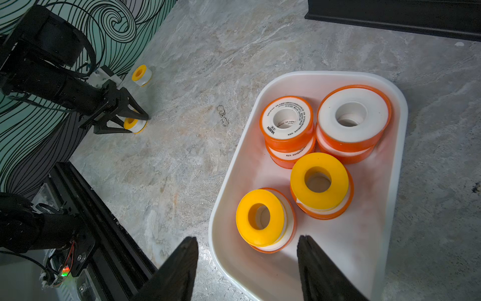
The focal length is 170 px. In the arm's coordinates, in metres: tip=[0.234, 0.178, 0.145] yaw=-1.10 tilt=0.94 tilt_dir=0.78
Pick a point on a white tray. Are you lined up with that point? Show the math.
White tray: pixel (353, 236)
Where the gripper would land if lowered vertically: (280, 237)
Gap right in the picture ≈ 0.072 m
Gap up in the picture ≈ 0.002 m
Picture right, in the arm's axes = (cos(yaw), sin(yaw)) = (cos(-1.10), sin(-1.10)) = (0.454, -0.891)
Picture up, in the arm's axes = (-sin(yaw), cos(yaw)) = (0.891, 0.454)
Move = gap right × picture right + gap up × picture up = 0.072 × (0.454, -0.891) + 0.002 × (0.891, 0.454) = (0.034, -0.063) m
Target = tip + move = (0.234, 0.178) + (0.034, -0.063) = (0.268, 0.115) m
Distance to move = √(0.034² + (-0.063)²) = 0.072 m
Lined up (within 0.02 m)? 0.072 ≥ 0.02, so no
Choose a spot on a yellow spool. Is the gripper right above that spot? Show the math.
Yellow spool: pixel (314, 163)
Where the gripper would land if lowered vertically: (280, 237)
Gap right in the picture ≈ 0.043 m
Gap up in the picture ≈ 0.071 m
Picture right, in the arm's axes = (cos(yaw), sin(yaw)) = (cos(-1.10), sin(-1.10)) = (0.454, -0.891)
Picture up, in the arm's axes = (-sin(yaw), cos(yaw)) = (0.891, 0.454)
Move = gap right × picture right + gap up × picture up = 0.043 × (0.454, -0.891) + 0.071 × (0.891, 0.454) = (0.083, -0.006) m
Target = tip + move = (0.234, 0.178) + (0.083, -0.006) = (0.317, 0.172) m
Distance to move = √(0.083² + (-0.006)²) = 0.083 m
Lined up (within 0.02 m)? 0.083 ≥ 0.02, so no
